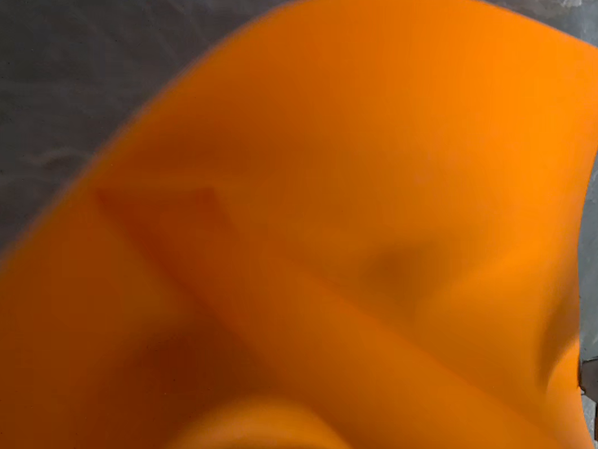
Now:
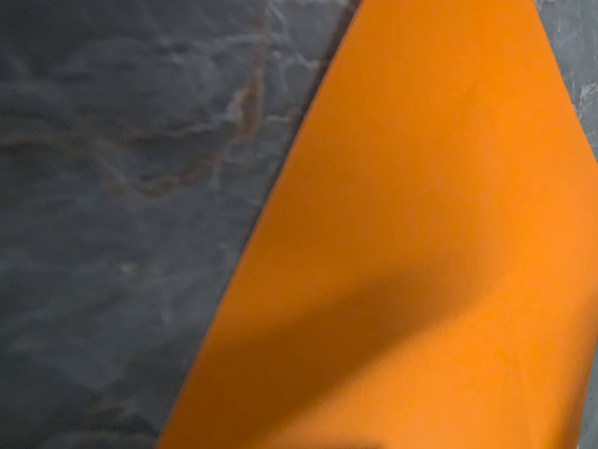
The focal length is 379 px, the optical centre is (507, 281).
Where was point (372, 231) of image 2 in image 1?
[430, 198]
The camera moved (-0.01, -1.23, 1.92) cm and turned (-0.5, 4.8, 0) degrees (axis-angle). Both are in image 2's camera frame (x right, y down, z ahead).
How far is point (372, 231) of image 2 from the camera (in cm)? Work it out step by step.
Match in image 1: (430, 198)
Lens distortion: small
Corrected for the turn = (430, 198) rotated by (0.5, -4.8, 0) degrees = (396, 193)
Shift in y = 193 − 231 = -38 px
Pixels from centre = 193 − 281 = -88 px
Depth = (focal length × move down − pixels from centre × move ahead) ÷ shift = (379 × (-1.23) − (-88) × 1.92) ÷ (-38) = (-466.17 − (-168.96)) ÷ (-38) = -297.21 ÷ (-38) = 7.8 cm
